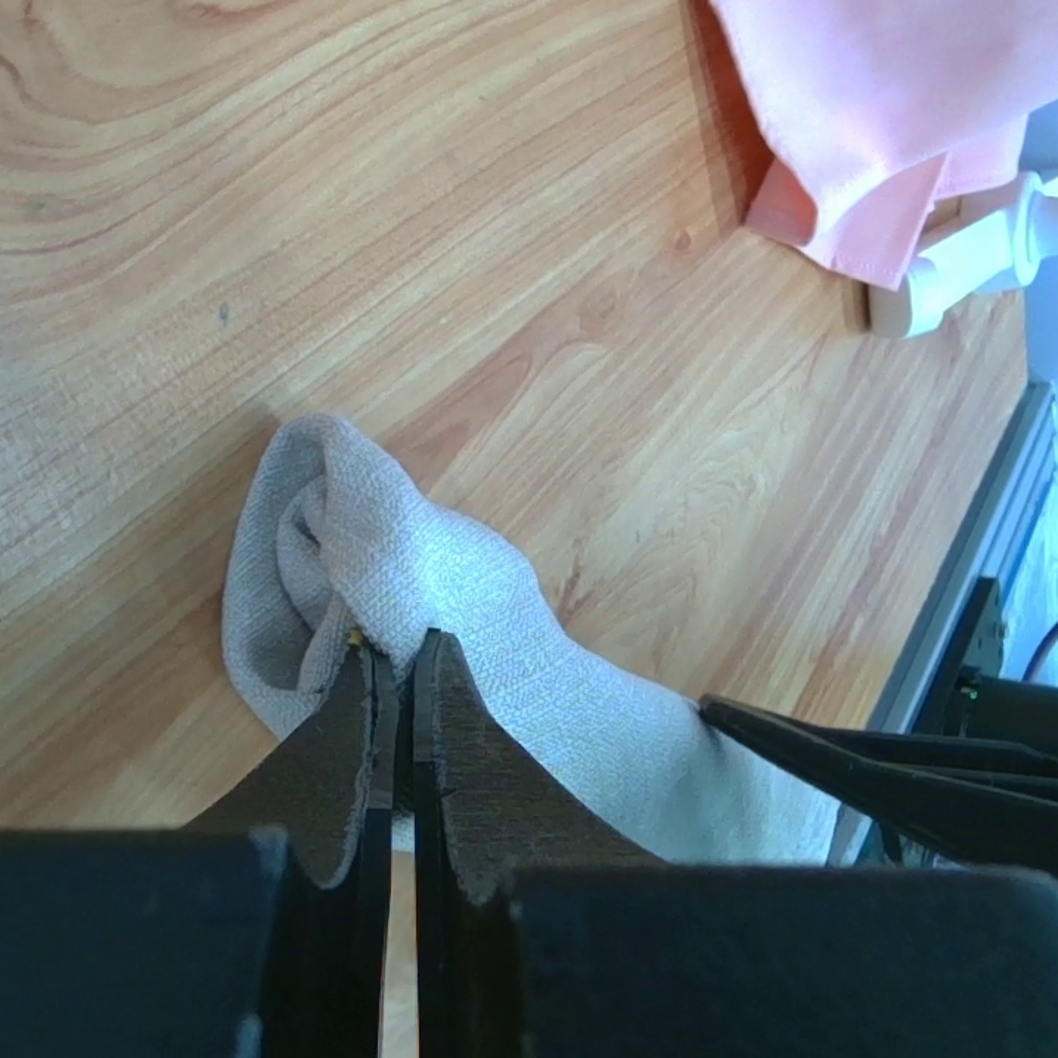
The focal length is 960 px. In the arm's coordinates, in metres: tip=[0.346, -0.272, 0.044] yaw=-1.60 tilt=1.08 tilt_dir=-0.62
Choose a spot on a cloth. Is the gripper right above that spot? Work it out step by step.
Cloth: pixel (362, 558)
Spot straight below the gripper: (295, 637)
Gap right in the image ≈ -0.007 m, after correcting for the viewing angle (in raw pixels, the point is right of the landing spot)
Gap up in the image ≈ 0.016 m
Image right, in the arm's axes = (cos(yaw), sin(yaw)) = (cos(-1.60), sin(-1.60)) = (-0.029, -1.000)
Image up, in the arm's axes = (-sin(yaw), cos(yaw)) = (1.000, -0.029)
Move = gap right · image right + gap up · image up = -0.007 · (-0.029, -1.000) + 0.016 · (1.000, -0.029) = (0.016, 0.007) m
New position = tip + move = (0.346, -0.272) + (0.016, 0.007) = (0.362, -0.265) m
Distance to move = √(0.016² + 0.007²) = 0.017 m
Lined up (within 0.02 m)? 0.017 < 0.02, so yes
